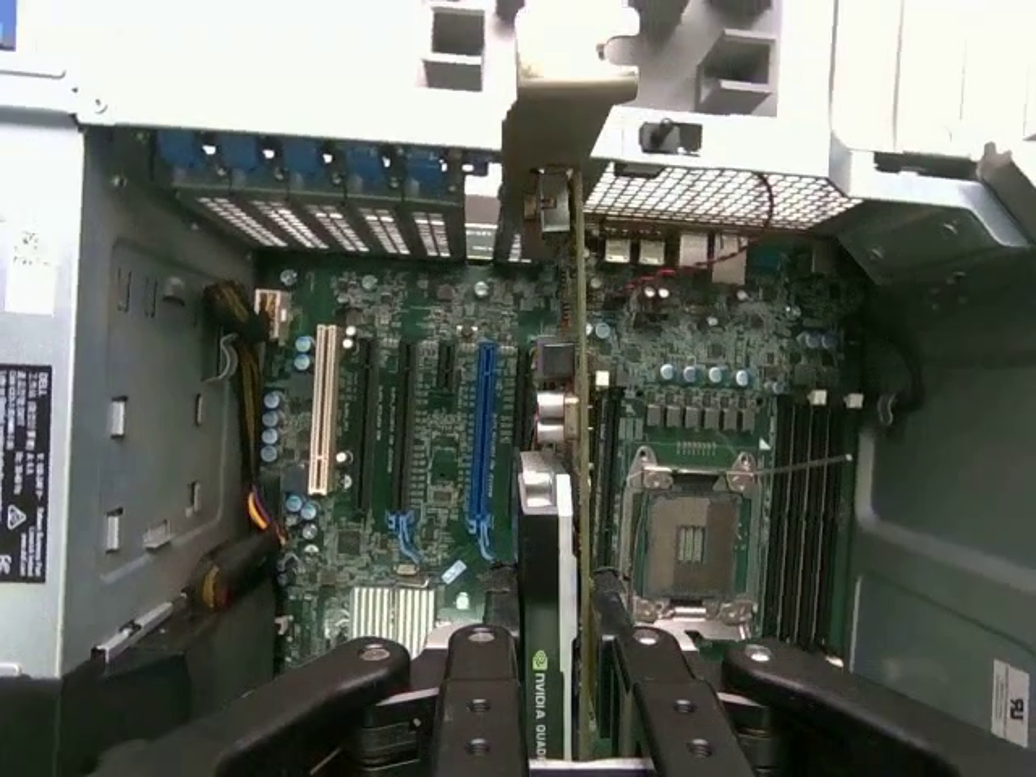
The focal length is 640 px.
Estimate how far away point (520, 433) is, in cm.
33.1
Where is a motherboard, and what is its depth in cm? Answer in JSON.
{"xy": [415, 371], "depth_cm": 33.4}
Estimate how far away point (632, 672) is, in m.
0.096
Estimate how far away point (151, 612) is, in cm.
23.9
